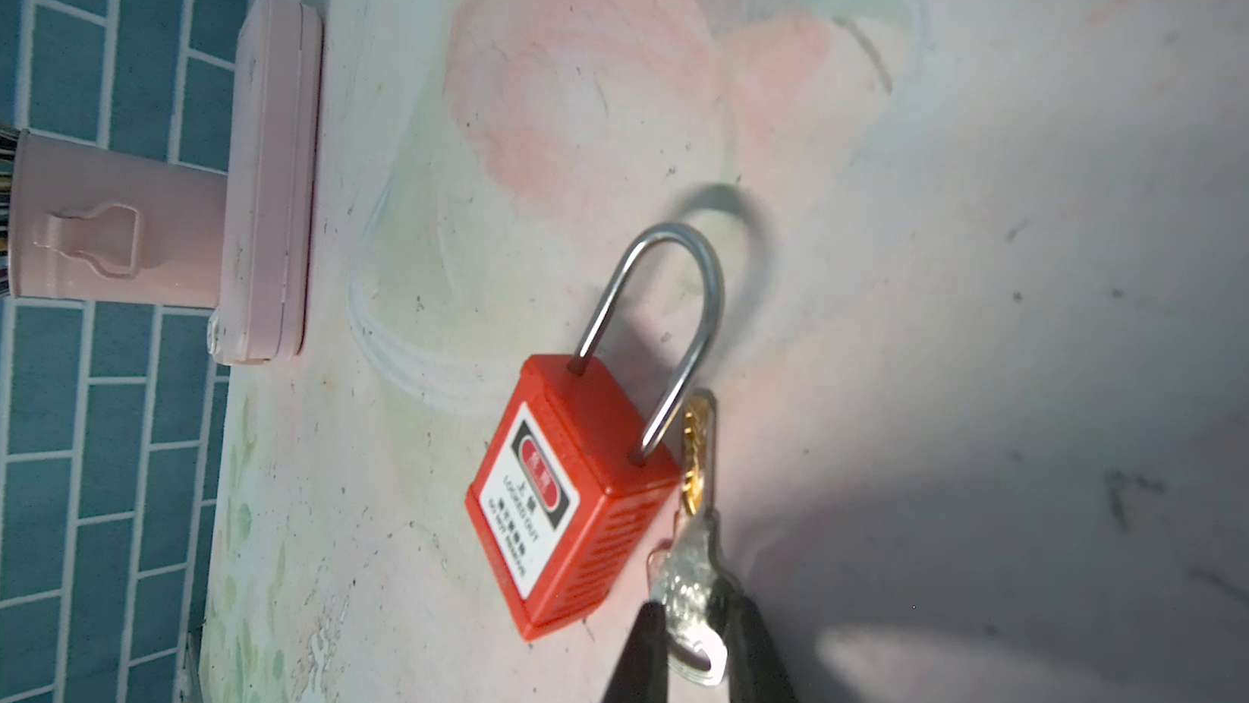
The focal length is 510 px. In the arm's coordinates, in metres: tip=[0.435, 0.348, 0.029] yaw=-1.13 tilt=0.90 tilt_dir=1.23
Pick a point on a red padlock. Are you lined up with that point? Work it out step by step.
Red padlock: pixel (571, 512)
Where the gripper would land if it went straight down: (710, 615)
Offset right in the picture ≈ -0.020 m
Offset up in the picture ≈ 0.018 m
Picture right, in the arm's axes = (cos(yaw), sin(yaw)) = (cos(-1.13), sin(-1.13)) = (0.427, -0.904)
Picture up, in the arm's axes = (-sin(yaw), cos(yaw)) = (0.904, 0.427)
Move = offset right * picture right + offset up * picture up = -0.020 * (0.427, -0.904) + 0.018 * (0.904, 0.427) = (0.008, 0.026) m
Goal = tip + move = (0.435, 0.348) + (0.008, 0.026) = (0.443, 0.374) m
Length of the move = sqrt(0.008^2 + 0.026^2) = 0.027 m
Lined up (within 0.02 m)? 0.027 >= 0.02, so no
